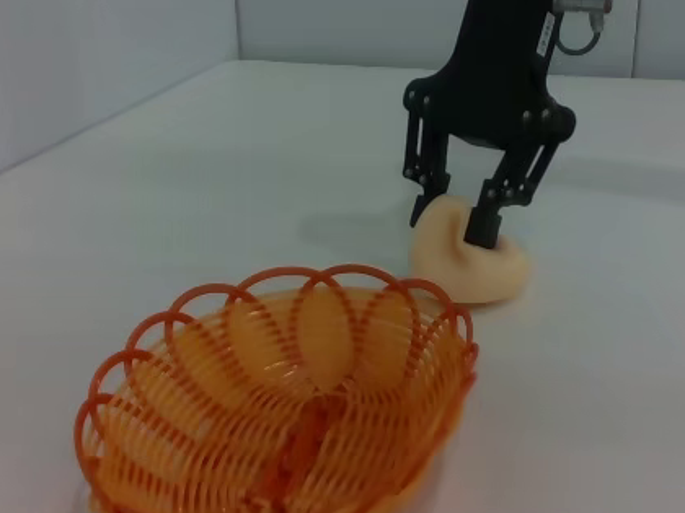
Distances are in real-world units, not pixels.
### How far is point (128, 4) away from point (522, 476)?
Looks like 562 mm.

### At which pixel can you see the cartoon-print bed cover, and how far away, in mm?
I can't answer that: there isn't a cartoon-print bed cover in the photo.

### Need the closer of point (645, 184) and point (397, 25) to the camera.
Point (645, 184), it seems.

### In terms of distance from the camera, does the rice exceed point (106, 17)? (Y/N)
I can't spot any rice.

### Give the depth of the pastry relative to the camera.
It's 493 mm away.

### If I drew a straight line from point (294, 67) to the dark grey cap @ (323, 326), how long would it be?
This image doesn't seem to have a dark grey cap in it.

